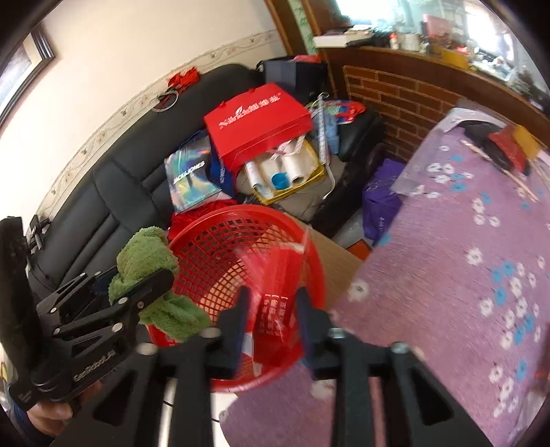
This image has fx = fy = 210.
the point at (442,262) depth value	16.7 centimetres
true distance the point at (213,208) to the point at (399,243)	73.2 centimetres
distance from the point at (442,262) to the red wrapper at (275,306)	18.7 centimetres
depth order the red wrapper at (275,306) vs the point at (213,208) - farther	the point at (213,208)
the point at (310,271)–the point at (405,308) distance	10.1 centimetres
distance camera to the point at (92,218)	72.2 centimetres
